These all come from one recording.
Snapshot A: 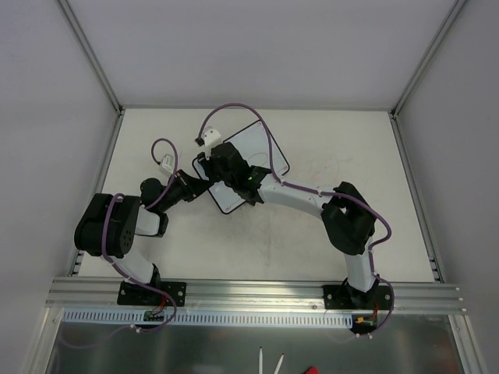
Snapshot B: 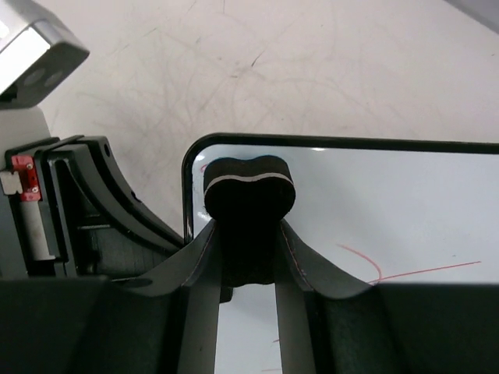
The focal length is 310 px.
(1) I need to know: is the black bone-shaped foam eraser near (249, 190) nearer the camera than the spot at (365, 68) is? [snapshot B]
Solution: yep
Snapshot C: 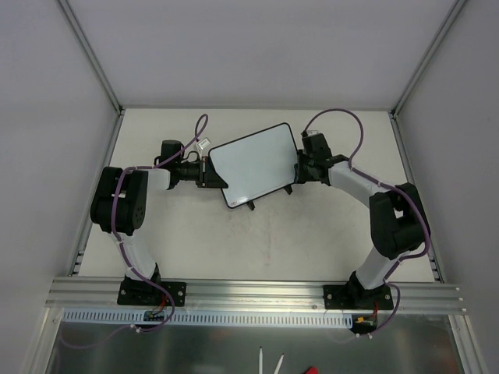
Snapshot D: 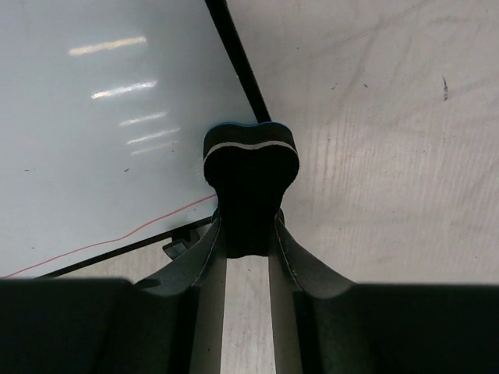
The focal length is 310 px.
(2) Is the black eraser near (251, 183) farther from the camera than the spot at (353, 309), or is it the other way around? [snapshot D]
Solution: the black eraser near (251, 183)
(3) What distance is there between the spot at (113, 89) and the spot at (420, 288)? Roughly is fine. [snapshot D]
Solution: 15 centimeters
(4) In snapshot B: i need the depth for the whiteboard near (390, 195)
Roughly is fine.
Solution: 18 centimeters
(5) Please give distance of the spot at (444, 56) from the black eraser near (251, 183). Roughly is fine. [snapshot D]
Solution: 14 centimeters
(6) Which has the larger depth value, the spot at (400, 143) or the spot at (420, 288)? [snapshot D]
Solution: the spot at (400, 143)
